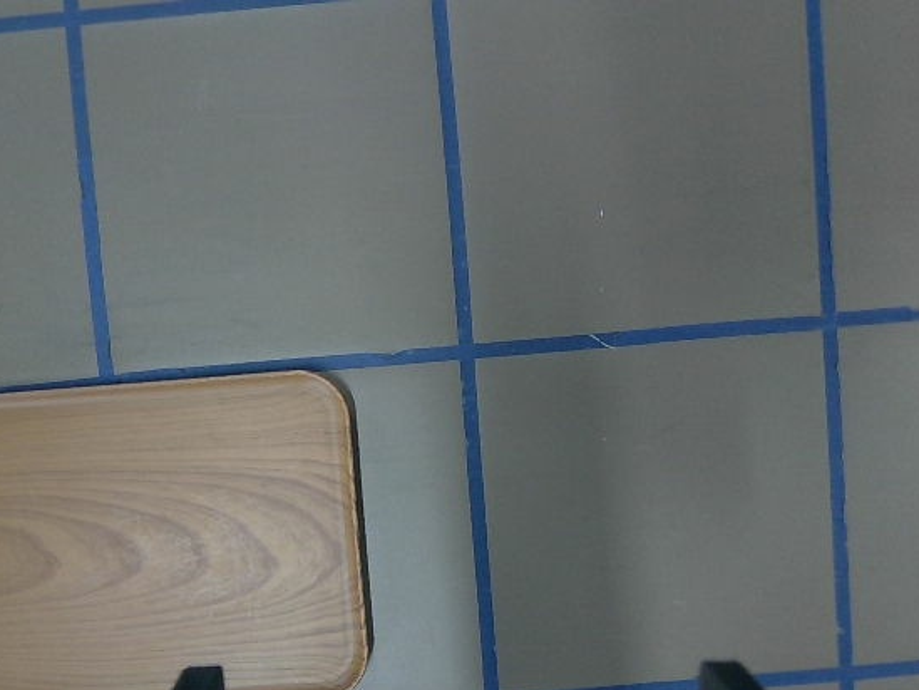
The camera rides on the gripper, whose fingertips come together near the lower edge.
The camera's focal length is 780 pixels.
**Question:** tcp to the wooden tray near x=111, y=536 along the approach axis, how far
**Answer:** ~361 millimetres

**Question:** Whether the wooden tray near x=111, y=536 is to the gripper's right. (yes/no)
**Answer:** No

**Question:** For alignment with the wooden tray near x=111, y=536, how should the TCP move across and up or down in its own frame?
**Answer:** Left by 210 millimetres, down by 74 millimetres

